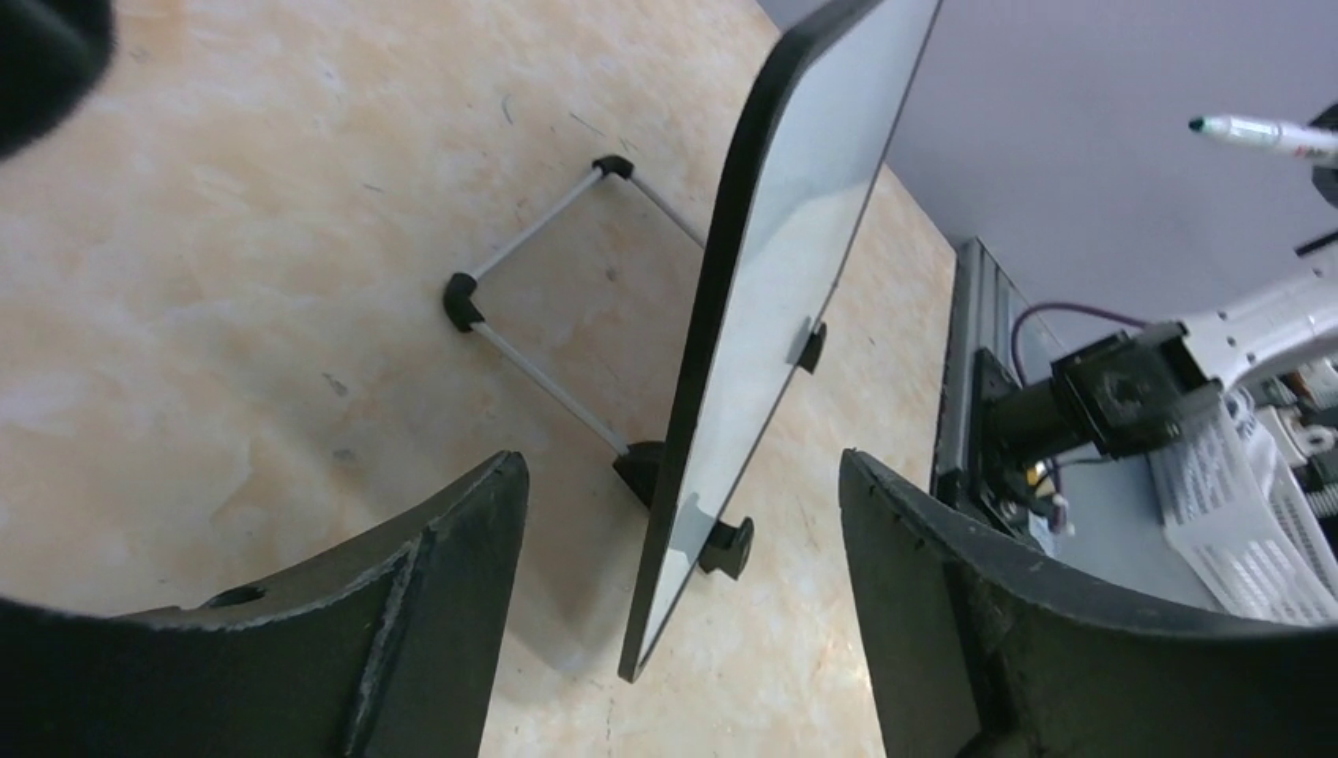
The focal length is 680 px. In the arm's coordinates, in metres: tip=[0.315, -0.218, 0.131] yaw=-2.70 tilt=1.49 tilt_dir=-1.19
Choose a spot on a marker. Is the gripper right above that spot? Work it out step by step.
Marker: pixel (1307, 142)
Spot straight below the gripper: (680, 467)
Error right in the image ~ 0.161 m
Error up in the image ~ 0.115 m
Image right, in the arm's axes = (cos(yaw), sin(yaw)) = (cos(-2.70), sin(-2.70)) = (-0.904, -0.427)
Image up, in the arm's axes = (-sin(yaw), cos(yaw)) = (0.427, -0.904)
Move = error right * image right + error up * image up = 0.161 * (-0.904, -0.427) + 0.115 * (0.427, -0.904) = (-0.096, -0.173) m
New position = tip + move = (0.315, -0.218) + (-0.096, -0.173) = (0.219, -0.391) m
Length of the move = sqrt((-0.096)**2 + (-0.173)**2) = 0.198 m
Lined up (within 0.02 m)? 0.198 >= 0.02, so no
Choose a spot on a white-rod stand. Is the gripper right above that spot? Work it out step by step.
White-rod stand: pixel (638, 457)
Spot straight below the gripper: (680, 467)
Error right in the image ~ 0.058 m, ignoring height (the point only appears left of the landing spot because of the viewpoint)
Error up in the image ~ 0.067 m
Image right, in the arm's axes = (cos(yaw), sin(yaw)) = (cos(-2.70), sin(-2.70)) = (-0.904, -0.427)
Image up, in the arm's axes = (-sin(yaw), cos(yaw)) = (0.427, -0.904)
Move = error right * image right + error up * image up = 0.058 * (-0.904, -0.427) + 0.067 * (0.427, -0.904) = (-0.024, -0.085) m
New position = tip + move = (0.315, -0.218) + (-0.024, -0.085) = (0.291, -0.303) m
Length of the move = sqrt((-0.024)**2 + (-0.085)**2) = 0.088 m
Lined up (within 0.02 m)? 0.088 >= 0.02, so no
